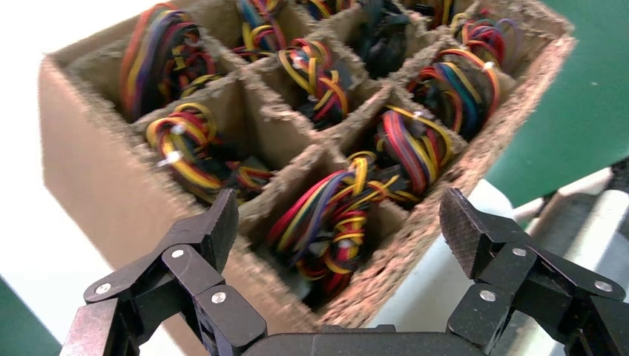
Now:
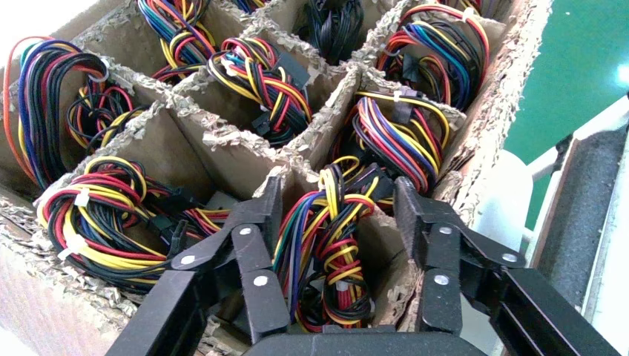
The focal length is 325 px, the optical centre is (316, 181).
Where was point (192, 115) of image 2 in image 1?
[258, 90]
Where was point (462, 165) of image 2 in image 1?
[452, 180]
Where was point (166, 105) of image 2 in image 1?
[240, 77]
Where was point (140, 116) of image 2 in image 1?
[218, 81]
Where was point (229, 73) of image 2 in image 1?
[294, 65]
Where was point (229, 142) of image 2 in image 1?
[281, 118]
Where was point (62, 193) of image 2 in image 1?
[166, 121]
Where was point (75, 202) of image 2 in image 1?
[171, 130]
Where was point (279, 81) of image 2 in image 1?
[329, 81]
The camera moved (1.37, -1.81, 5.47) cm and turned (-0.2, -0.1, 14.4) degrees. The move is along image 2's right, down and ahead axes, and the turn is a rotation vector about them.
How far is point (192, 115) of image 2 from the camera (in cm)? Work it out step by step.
In image 1: (258, 90)
Lens distortion: small
With the camera's turn undone = (258, 90) rotated by (0.2, 0.1, -14.4) degrees = (238, 106)
Shift in x = 238 - 192 = 46 px
Pixels from centre = 238 - 316 = -78 px
Depth = (focal length * move right - pixels from centre * move ahead) / shift = (325 * 1.37 - (-78) * 5.47) / 46 = (445.25 - (-426.66)) / 46 = 871.91 / 46 = 19.0 cm
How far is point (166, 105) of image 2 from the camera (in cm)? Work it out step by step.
In image 1: (240, 77)
Lens distortion: small
With the camera's turn undone = (240, 77) rotated by (0.2, 0.1, -14.4) degrees = (217, 98)
Shift in x = 217 - 166 = 51 px
Pixels from centre = 217 - 316 = -99 px
Depth = (focal length * move right - pixels from centre * move ahead) / shift = (325 * 1.37 - (-99) * 5.47) / 51 = (445.25 - (-541.53)) / 51 = 986.78 / 51 = 19.3 cm
